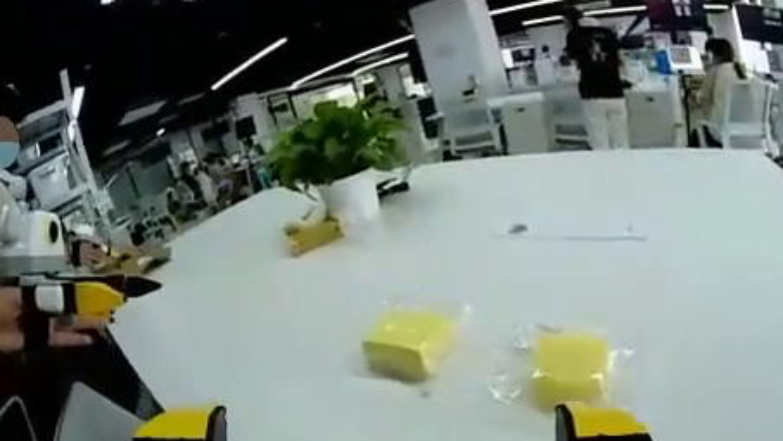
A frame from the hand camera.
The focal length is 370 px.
Planning a pinch grasp: is the yellow silicone block at (x=408, y=343) narrower than the 7 inches finger gap?
Options: No | Yes
Answer: Yes
